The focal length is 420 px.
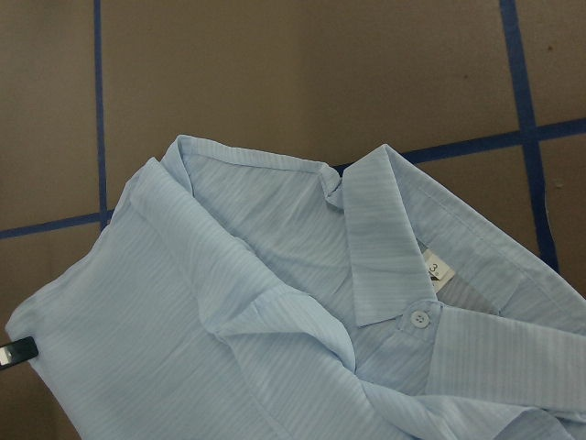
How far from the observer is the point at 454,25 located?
1.026 ft

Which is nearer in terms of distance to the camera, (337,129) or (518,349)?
(518,349)

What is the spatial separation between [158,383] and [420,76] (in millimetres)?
332

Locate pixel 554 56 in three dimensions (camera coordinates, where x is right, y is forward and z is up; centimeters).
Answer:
(17.6, 28.5, 11.0)

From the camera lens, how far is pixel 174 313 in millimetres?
372

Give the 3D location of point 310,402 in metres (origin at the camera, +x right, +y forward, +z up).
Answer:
(0.012, 0.309, -0.134)

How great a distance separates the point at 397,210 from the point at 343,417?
0.501ft

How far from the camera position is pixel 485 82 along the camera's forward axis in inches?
11.83

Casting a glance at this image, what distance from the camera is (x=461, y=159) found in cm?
30.2

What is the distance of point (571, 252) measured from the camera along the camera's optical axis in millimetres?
270

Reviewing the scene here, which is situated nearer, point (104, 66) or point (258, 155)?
point (258, 155)

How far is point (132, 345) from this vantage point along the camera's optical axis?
383 mm

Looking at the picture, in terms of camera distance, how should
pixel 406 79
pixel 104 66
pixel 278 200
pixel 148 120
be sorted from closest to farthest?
pixel 406 79
pixel 278 200
pixel 148 120
pixel 104 66

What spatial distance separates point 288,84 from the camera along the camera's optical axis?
36.2 cm

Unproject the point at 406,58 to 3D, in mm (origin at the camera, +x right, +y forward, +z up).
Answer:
(85, 323, 122)

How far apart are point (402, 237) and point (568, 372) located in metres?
0.130

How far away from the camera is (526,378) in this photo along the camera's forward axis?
0.871ft

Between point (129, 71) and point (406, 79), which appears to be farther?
point (129, 71)

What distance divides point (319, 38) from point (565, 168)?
0.211 meters

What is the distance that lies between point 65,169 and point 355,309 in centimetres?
35.3

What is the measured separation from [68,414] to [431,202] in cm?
38.2

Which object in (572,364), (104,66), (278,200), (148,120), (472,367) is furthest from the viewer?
(104,66)

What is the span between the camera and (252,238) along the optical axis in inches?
14.24
